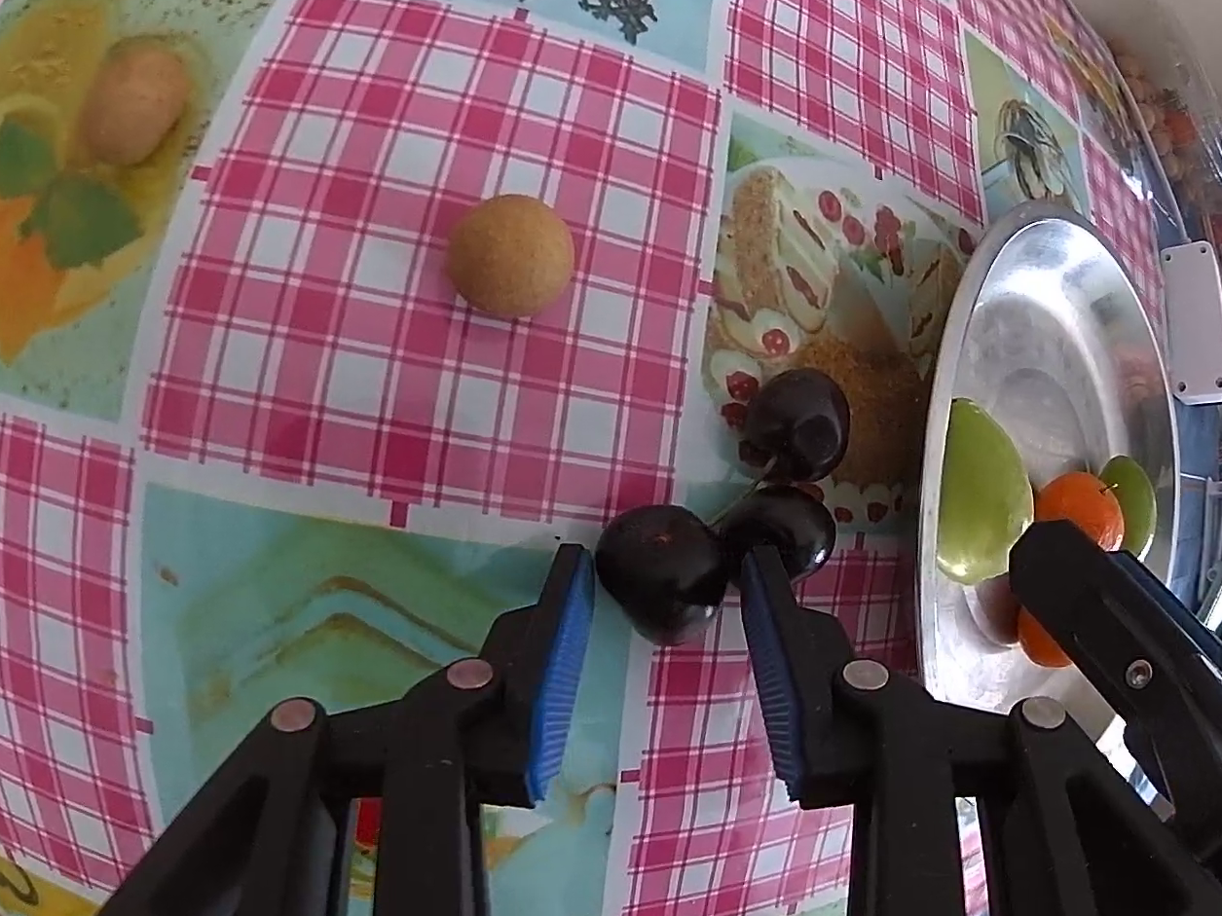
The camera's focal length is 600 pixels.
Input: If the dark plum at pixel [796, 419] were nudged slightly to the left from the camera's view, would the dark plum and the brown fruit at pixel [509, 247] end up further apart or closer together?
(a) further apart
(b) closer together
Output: b
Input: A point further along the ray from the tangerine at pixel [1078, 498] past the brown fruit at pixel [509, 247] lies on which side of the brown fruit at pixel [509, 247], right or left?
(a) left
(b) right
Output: a
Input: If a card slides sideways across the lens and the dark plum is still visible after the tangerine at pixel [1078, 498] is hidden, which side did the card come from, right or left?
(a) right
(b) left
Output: a
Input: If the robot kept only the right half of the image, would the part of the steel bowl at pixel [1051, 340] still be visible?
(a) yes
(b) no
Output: a
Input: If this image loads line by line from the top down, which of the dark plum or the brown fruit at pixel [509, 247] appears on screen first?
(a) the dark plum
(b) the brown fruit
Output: b
